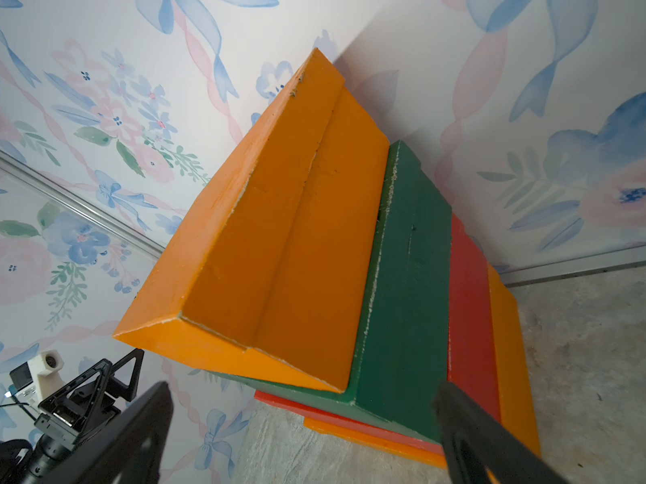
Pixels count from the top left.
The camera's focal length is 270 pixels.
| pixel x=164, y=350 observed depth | 227 mm |
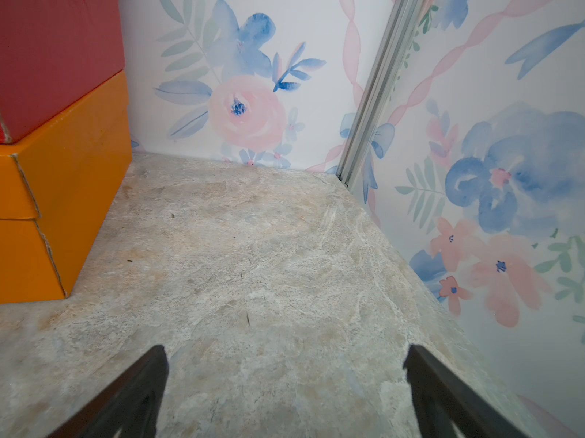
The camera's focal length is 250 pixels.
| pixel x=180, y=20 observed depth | 361 mm |
